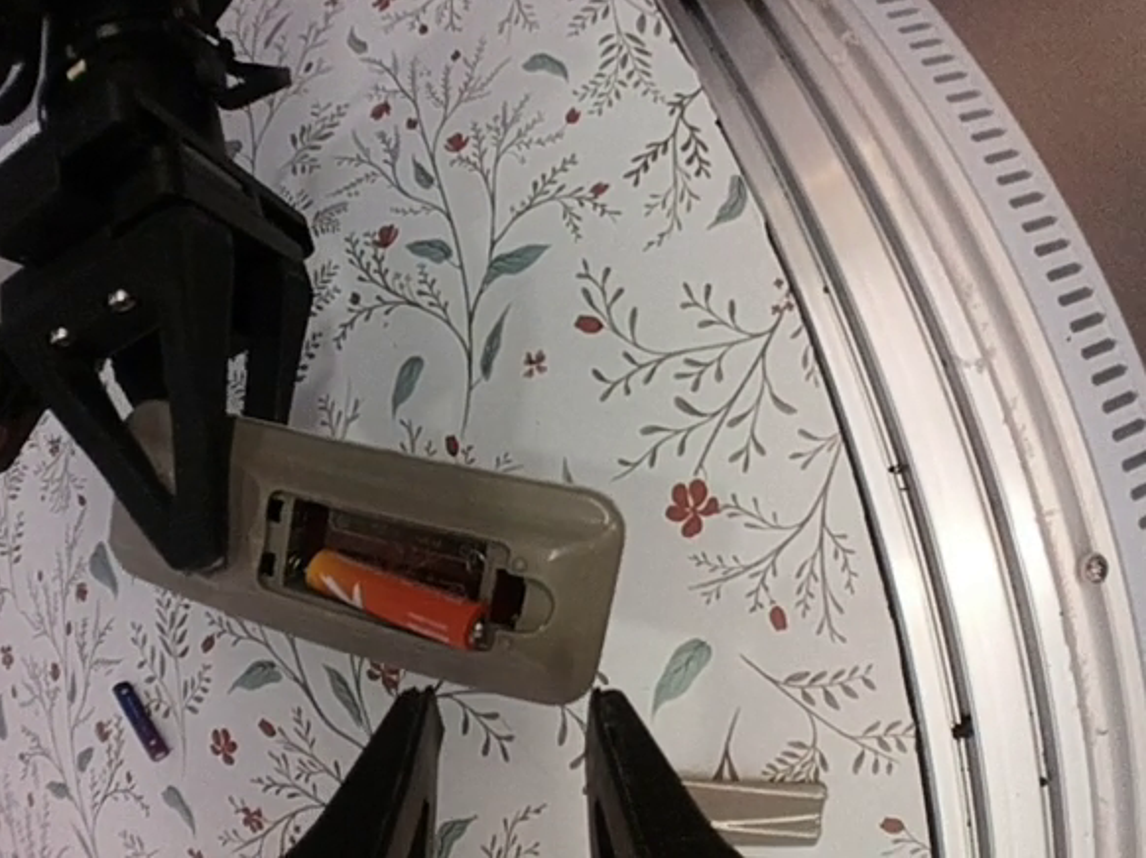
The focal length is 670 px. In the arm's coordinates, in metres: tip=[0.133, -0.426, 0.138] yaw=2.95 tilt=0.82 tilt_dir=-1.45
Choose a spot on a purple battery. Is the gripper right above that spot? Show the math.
Purple battery: pixel (125, 691)
Going straight down, the gripper lands at: (575, 690)
Offset right in the image: about -0.245 m
Offset up in the image: about -0.038 m
Image right, in the arm's axes = (cos(yaw), sin(yaw)) = (cos(2.95), sin(2.95)) = (-0.982, 0.190)
Image up, in the arm's axes = (-sin(yaw), cos(yaw)) = (-0.190, -0.982)
Move = offset right * image right + offset up * image up = -0.245 * (-0.982, 0.190) + (-0.038) * (-0.190, -0.982) = (0.248, -0.009) m
Goal = tip + move = (0.133, -0.426) + (0.248, -0.009) = (0.381, -0.435) m
Distance to move = sqrt(0.248^2 + (-0.009)^2) = 0.248 m
Lined up (within 0.02 m)? 0.248 >= 0.02, so no
